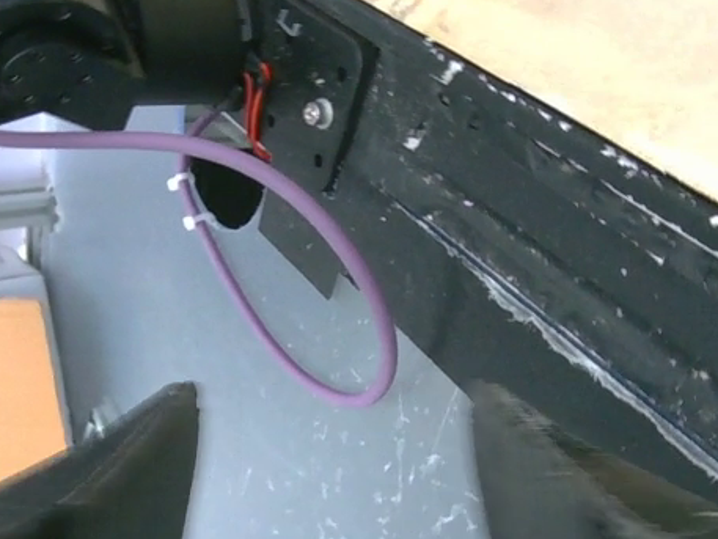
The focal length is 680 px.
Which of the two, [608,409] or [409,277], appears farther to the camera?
[409,277]

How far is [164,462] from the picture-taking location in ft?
0.376

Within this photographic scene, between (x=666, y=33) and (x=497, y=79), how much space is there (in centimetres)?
6.0

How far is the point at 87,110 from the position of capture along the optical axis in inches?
11.22

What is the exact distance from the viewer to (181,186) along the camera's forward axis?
41.6cm

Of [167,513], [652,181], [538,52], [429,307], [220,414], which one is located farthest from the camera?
[220,414]

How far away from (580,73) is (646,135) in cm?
3.0

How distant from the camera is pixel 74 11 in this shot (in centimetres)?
25.2

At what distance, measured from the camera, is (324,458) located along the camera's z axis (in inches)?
14.00

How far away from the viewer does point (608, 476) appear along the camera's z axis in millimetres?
91

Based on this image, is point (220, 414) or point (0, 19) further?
point (220, 414)

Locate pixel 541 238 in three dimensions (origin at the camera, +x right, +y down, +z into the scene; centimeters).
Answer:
(6.3, -1.1, 23.8)

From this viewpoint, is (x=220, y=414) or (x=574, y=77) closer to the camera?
(x=574, y=77)

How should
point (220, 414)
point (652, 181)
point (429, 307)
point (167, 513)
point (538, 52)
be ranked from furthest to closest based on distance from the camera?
point (220, 414) → point (429, 307) → point (538, 52) → point (652, 181) → point (167, 513)

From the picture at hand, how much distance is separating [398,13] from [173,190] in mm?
203

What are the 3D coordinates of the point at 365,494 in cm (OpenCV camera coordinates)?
(0.3, 11.2, 33.5)

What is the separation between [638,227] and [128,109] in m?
0.210

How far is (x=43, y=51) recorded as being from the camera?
0.826 feet

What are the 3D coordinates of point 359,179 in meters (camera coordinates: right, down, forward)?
(0.000, -0.039, 0.303)

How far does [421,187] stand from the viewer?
0.912 ft

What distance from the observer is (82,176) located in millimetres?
559

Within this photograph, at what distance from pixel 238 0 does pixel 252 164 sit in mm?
120

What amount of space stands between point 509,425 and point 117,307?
1.586ft
